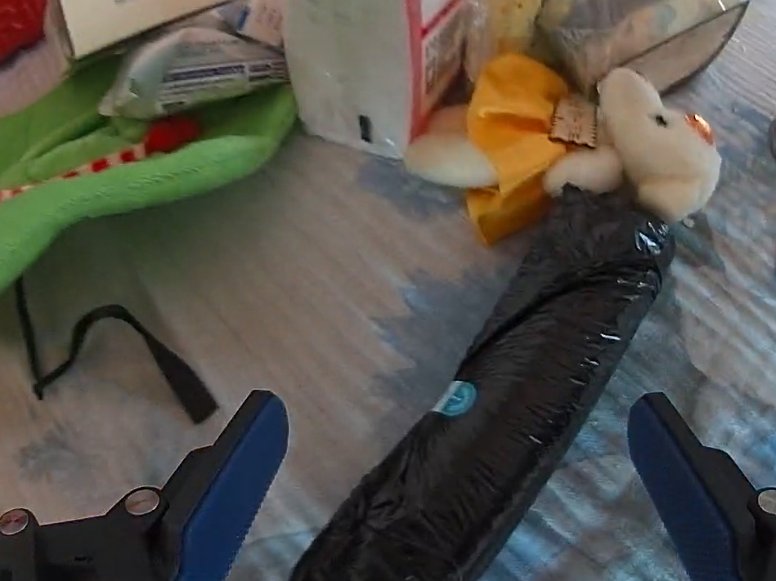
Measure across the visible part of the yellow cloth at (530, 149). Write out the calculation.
Actual size: about 2.8 cm
Opposite edges: (480, 148), (568, 150)
Size in the image = sqrt((568 - 480)^2 + (150 - 148)^2) = 88 px
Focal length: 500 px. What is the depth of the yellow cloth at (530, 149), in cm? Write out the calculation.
Depth = focal length * actual size / size in the image = 500 * 2.8 / 88 = 15.9 cm
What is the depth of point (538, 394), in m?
0.120
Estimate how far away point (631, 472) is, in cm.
13.3
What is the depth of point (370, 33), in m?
0.143
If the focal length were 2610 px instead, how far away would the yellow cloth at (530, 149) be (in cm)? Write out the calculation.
Depth = focal length * actual size / size in the image = 2610 * 2.8 / 88 = 83.0 cm
